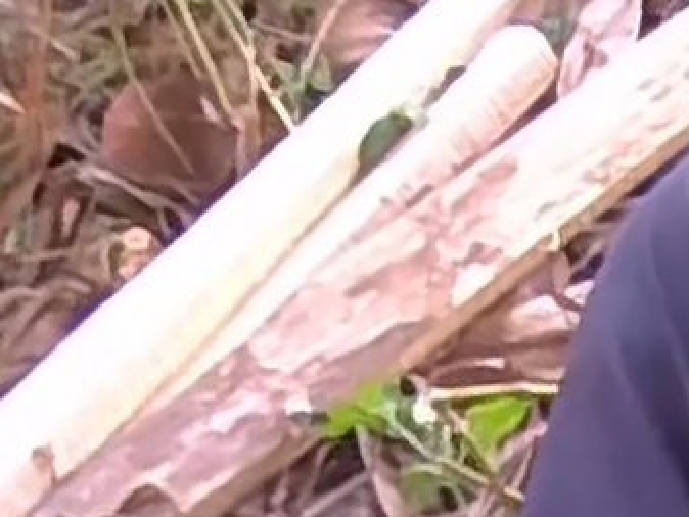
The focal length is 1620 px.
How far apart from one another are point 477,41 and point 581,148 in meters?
0.150

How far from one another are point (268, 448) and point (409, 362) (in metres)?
0.072

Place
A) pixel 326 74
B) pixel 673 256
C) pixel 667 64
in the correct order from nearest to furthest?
1. pixel 673 256
2. pixel 667 64
3. pixel 326 74

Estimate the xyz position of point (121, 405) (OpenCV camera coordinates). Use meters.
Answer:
(-0.097, 0.064, 0.723)

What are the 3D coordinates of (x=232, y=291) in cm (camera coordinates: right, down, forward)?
(-5.2, 1.5, 75.7)

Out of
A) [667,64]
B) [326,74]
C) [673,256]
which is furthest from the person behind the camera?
[326,74]

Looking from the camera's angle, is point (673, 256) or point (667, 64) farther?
point (667, 64)

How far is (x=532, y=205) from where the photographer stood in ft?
2.303

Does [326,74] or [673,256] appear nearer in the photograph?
[673,256]

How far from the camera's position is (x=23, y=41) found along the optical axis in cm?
76.5

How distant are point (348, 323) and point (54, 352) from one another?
0.427 feet

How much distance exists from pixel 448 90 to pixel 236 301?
153 mm

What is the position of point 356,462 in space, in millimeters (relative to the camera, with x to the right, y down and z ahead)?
(5, 84, 679)

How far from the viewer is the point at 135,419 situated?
722 mm

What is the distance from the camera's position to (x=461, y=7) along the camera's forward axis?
84.7 cm

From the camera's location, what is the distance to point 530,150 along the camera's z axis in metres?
0.719

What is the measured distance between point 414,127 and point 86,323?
18.3 centimetres

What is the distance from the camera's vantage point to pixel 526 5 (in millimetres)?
859

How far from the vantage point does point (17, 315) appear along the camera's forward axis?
2.457 feet

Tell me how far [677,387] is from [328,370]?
0.262m

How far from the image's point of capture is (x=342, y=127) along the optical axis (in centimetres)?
80.0

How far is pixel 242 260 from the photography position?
2.504 ft
